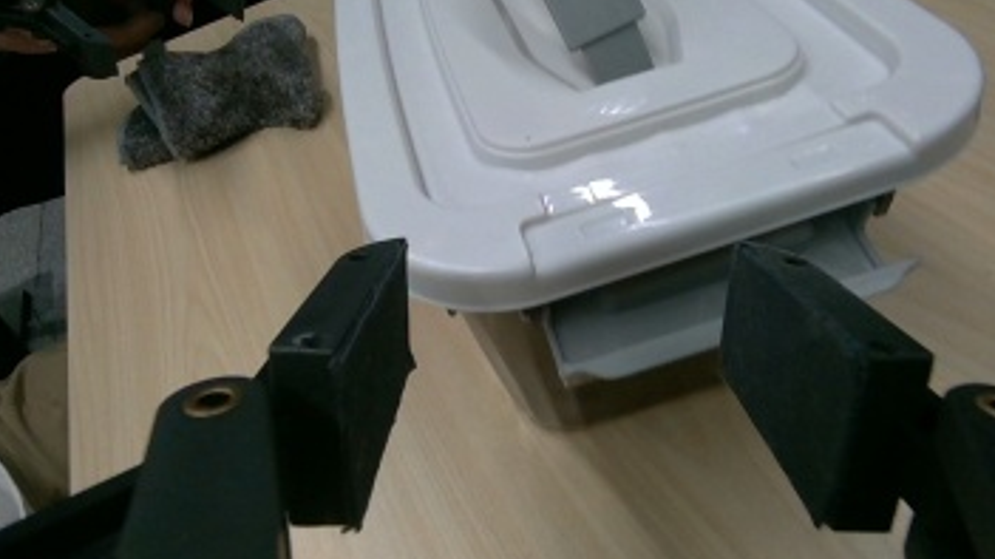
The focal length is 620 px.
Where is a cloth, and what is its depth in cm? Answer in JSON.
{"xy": [225, 92], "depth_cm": 42.7}
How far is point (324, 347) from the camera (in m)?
0.07
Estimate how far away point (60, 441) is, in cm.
40.3
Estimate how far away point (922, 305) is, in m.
0.26
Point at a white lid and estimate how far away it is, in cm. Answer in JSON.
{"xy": [551, 180], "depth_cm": 17.5}
